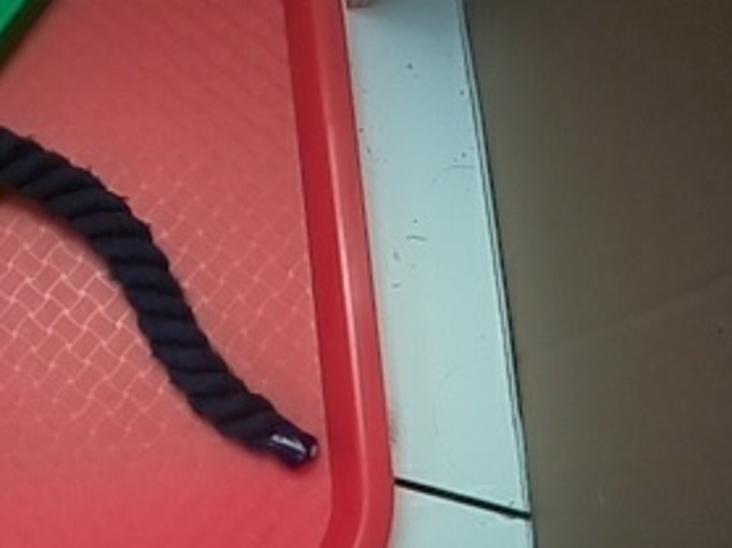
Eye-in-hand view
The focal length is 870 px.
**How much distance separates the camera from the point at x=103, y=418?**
0.274 m.

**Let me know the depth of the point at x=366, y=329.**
0.289 m, roughly.

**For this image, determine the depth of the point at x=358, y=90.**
Looks like 0.320 m.

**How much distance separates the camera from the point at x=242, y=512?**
I'd say 0.275 m.

